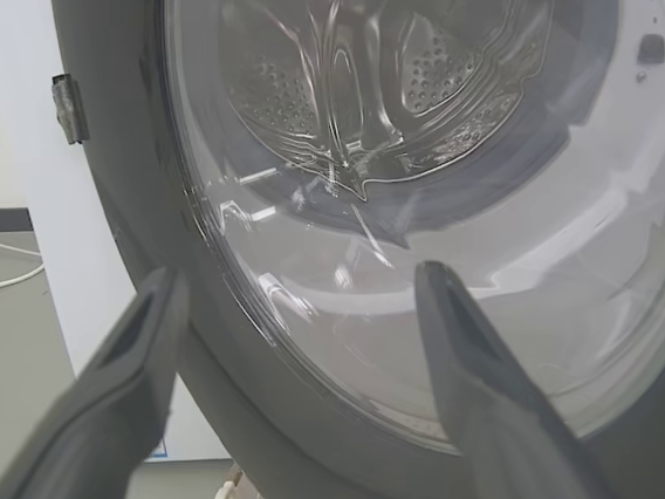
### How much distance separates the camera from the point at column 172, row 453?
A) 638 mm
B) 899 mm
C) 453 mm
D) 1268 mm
A

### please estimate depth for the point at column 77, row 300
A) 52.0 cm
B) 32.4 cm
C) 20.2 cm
A

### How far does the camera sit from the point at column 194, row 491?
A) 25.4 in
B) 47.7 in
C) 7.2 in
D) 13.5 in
A

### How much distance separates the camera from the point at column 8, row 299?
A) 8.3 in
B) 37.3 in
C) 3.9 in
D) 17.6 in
B

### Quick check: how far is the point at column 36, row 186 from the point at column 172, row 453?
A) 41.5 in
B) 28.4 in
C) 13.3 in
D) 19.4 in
C

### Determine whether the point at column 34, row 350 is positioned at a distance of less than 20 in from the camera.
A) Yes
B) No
B

